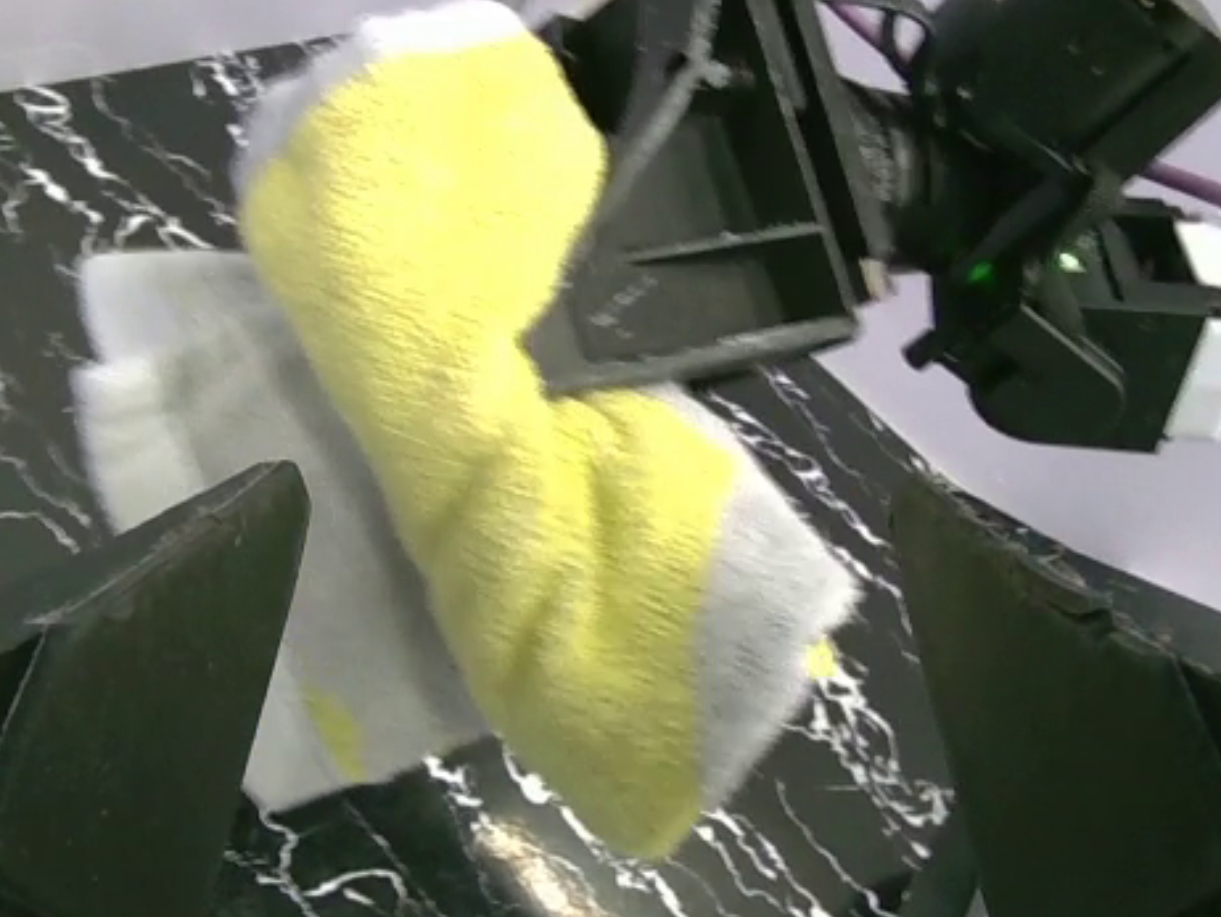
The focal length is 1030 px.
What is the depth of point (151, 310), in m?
0.181
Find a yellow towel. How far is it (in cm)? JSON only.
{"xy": [632, 595], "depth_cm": 16.0}
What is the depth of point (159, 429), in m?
0.167
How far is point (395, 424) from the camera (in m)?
0.155
